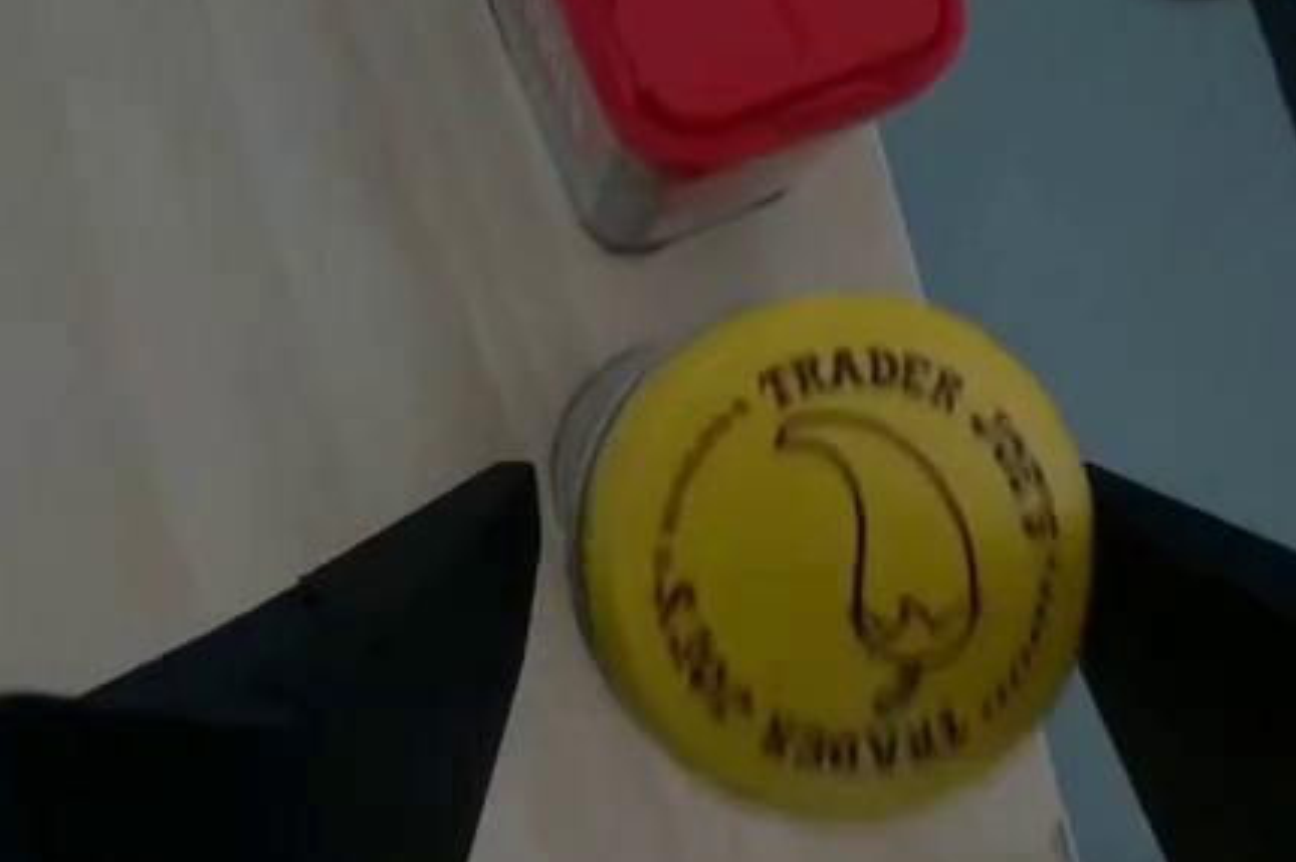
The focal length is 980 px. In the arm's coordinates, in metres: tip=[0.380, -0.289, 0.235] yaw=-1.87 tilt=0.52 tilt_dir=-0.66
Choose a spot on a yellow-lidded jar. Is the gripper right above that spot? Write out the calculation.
Yellow-lidded jar: pixel (830, 541)
Where the gripper would land: (797, 504)
Gap right in the picture ≈ -0.004 m
Gap up in the picture ≈ -0.002 m
Picture right, in the arm's axes = (cos(yaw), sin(yaw)) = (cos(-1.87), sin(-1.87)) = (-0.295, -0.956)
Picture up, in the arm's axes = (-sin(yaw), cos(yaw)) = (0.956, -0.295)
Move = gap right * picture right + gap up * picture up = -0.004 * (-0.295, -0.956) + (-0.002) * (0.956, -0.295) = (-0.001, 0.004) m
Target = tip + move = (0.380, -0.289) + (-0.001, 0.004) = (0.379, -0.285) m
Length of the move = sqrt((-0.001)^2 + 0.004^2) = 0.004 m
Lined up (within 0.02 m)? 0.004 < 0.02, so yes
